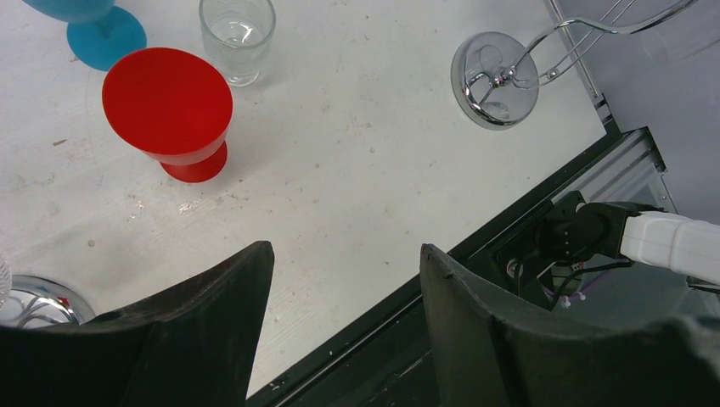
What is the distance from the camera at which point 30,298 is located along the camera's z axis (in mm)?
351

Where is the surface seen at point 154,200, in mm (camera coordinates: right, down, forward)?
(-225, -8, 404)

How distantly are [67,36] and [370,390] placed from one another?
1.751ft

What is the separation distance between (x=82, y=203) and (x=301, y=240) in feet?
0.774

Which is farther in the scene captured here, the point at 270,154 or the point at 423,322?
the point at 423,322

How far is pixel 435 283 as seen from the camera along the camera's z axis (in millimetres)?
119

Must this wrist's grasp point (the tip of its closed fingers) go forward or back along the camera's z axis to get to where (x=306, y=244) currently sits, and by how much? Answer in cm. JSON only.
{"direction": "forward", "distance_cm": 30.6}

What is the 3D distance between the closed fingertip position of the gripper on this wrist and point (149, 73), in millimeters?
215

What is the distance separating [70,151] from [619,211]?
619 mm

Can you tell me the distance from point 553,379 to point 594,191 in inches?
26.82

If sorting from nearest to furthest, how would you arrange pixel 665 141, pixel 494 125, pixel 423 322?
pixel 423 322
pixel 494 125
pixel 665 141

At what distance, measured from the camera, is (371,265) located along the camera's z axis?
0.481 metres

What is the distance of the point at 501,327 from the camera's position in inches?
2.59

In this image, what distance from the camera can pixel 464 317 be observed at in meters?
0.086

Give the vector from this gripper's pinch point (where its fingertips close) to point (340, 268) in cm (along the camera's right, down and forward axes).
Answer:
(-1.7, 6.0, 31.8)

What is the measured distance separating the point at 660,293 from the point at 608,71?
41.0cm

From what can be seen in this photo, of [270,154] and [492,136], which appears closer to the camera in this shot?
[270,154]

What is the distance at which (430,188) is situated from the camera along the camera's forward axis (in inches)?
20.29

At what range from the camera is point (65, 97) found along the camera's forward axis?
38.3cm

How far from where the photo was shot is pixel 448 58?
0.538m

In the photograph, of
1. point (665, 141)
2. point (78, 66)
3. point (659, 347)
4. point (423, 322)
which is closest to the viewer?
point (659, 347)

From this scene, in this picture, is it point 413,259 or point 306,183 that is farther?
point 413,259

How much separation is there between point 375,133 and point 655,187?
550 millimetres

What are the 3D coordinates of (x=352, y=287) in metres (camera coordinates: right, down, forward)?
(-0.007, 0.102, 0.471)

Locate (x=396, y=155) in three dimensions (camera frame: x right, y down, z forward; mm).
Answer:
(53, -72, 502)

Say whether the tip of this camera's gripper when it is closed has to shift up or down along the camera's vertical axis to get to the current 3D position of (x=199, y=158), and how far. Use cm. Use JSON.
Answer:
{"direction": "up", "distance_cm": 5.7}

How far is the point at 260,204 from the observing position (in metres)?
0.440
